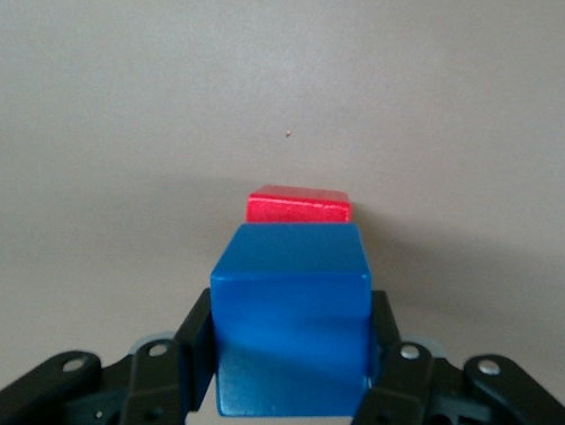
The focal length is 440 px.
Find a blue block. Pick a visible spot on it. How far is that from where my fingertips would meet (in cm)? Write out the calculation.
Where the fingertips would meet: at (298, 315), depth ≈ 16.4 cm
Blue block: at (290, 283), depth ≈ 12.9 cm
Ahead = object depth - fingertip depth = 12.9 - 16.4 = -3.5 cm
Right of the fingertips ≈ 0.0 cm
Down from the fingertips ≈ -2.2 cm
Straight-line distance = √(ahead² + right² + down²) = √((-3.5)² + 0.0² + (-2.2)²) = 4.1 cm
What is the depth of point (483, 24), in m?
0.297
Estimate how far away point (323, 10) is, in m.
0.298
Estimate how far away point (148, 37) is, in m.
0.300
